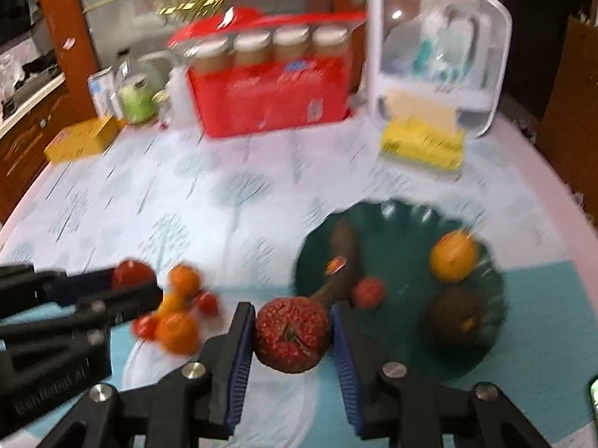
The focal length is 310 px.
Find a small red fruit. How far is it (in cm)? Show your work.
Position in the image: (367, 292)
Edges: (368, 277), (368, 310)
Apparent size = 310 - 277 = 33 px
True size ~ 3.3 cm
Distance = focal length * true size / apparent size = 310 * 3.3 / 33 = 31.0 cm
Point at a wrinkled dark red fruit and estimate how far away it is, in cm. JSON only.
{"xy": [292, 333], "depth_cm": 10.4}
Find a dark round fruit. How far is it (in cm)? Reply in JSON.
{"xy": [454, 316], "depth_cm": 23.5}
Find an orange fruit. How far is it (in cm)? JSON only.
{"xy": [451, 255], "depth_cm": 29.7}
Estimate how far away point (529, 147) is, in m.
0.510
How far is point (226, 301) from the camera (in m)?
0.336
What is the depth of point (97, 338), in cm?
9.3
